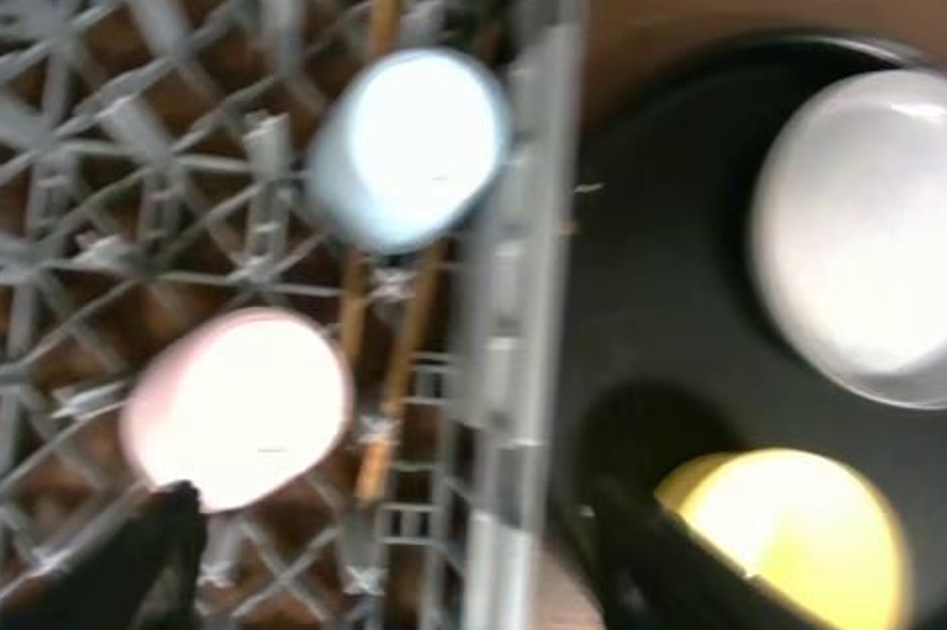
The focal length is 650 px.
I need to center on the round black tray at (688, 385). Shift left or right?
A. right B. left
A.

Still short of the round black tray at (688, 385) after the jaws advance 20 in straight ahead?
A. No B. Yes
A.

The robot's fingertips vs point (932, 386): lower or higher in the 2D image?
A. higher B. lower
B.

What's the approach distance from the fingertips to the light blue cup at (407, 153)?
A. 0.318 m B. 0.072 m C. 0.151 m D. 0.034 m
C.

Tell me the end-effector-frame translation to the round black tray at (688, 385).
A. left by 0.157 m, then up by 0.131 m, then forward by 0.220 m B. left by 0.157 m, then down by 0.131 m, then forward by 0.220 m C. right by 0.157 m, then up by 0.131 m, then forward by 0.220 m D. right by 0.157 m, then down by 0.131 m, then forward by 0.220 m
D.

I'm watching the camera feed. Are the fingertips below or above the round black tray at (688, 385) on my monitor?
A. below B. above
A.

